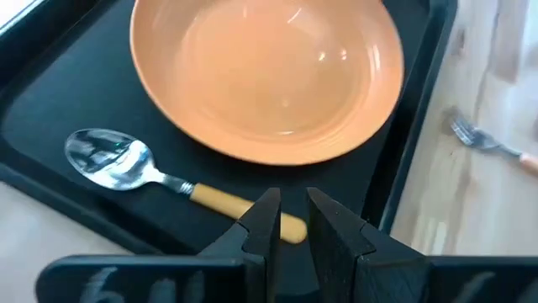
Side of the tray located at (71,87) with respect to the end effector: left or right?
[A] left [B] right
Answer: [A] left
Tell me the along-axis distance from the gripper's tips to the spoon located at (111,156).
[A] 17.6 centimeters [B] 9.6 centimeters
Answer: [B] 9.6 centimeters
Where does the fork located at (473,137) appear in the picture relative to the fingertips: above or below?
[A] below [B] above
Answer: [B] above
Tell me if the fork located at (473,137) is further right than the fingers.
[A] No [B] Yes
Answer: [B] Yes
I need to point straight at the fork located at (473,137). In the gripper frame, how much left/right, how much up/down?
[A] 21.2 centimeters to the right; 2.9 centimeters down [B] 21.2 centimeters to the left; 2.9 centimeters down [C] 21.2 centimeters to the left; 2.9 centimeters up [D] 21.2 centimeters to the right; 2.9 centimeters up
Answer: [A] 21.2 centimeters to the right; 2.9 centimeters down
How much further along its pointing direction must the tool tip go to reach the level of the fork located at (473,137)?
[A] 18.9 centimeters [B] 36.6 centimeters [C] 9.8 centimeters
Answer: [A] 18.9 centimeters
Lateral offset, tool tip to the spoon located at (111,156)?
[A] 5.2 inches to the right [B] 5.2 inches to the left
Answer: [B] 5.2 inches to the left
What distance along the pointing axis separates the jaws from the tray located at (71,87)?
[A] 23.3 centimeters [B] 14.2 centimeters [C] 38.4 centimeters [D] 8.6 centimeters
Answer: [B] 14.2 centimeters
